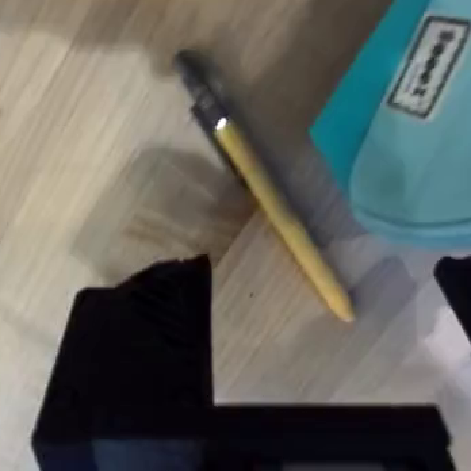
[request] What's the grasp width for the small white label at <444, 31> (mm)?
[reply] 17 mm.
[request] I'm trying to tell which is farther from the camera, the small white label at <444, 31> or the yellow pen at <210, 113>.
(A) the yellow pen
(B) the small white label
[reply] A
